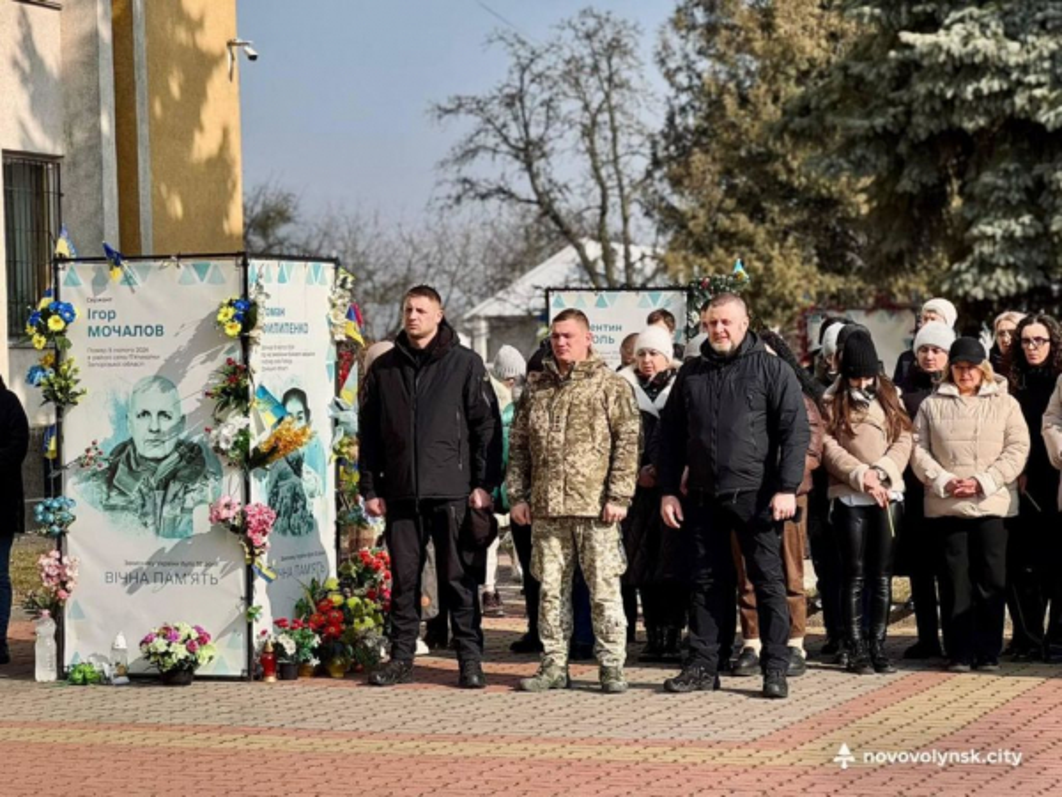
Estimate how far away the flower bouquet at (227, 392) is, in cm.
1207.8
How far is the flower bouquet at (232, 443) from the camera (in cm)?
1204.7
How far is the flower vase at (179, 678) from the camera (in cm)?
1214.1
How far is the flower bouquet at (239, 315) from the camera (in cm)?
1196.1
